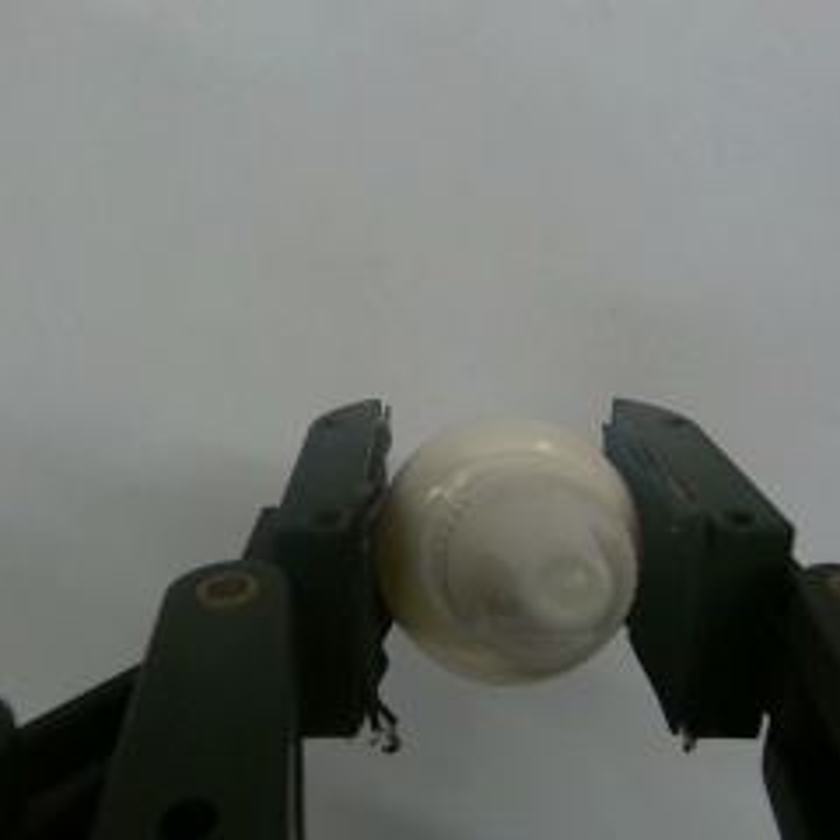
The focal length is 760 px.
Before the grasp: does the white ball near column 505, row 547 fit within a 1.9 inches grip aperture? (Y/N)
Y
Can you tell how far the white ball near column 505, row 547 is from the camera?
Estimated at 0.079 meters.
